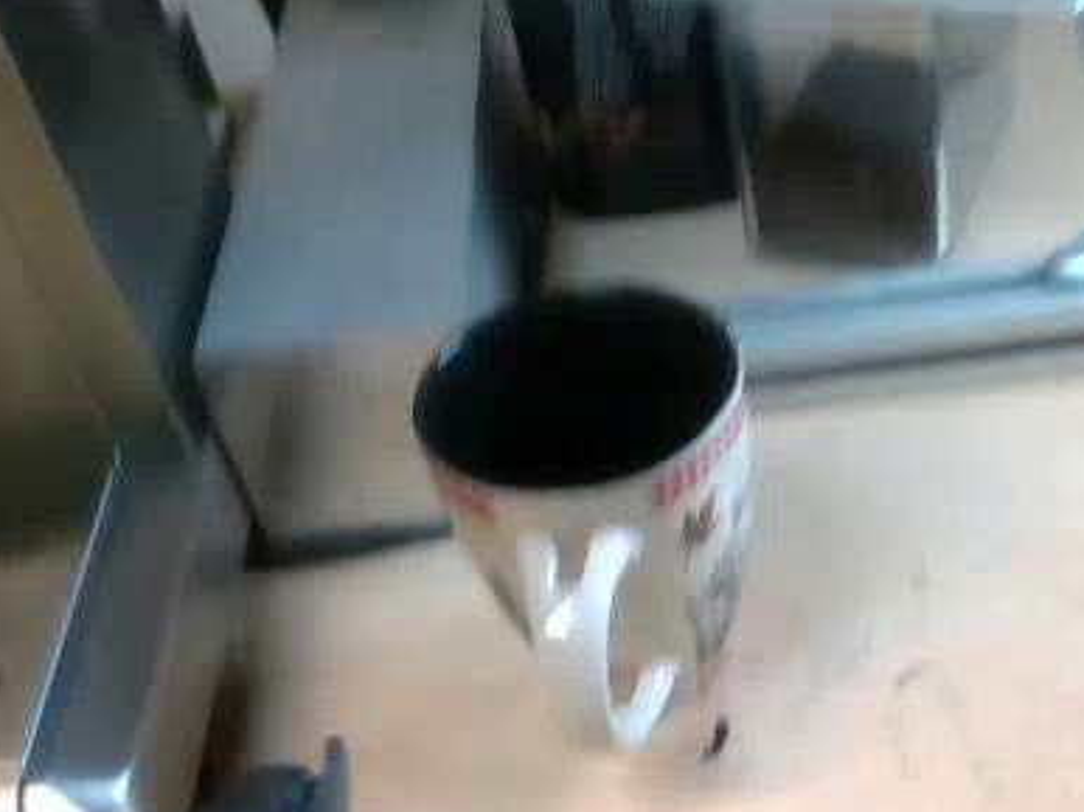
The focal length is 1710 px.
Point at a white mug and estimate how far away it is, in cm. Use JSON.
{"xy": [579, 420], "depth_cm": 46.1}
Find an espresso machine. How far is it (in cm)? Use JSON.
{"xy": [26, 524], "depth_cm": 47.2}
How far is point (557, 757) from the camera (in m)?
0.469
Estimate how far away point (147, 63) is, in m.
0.515
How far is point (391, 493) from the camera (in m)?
0.514
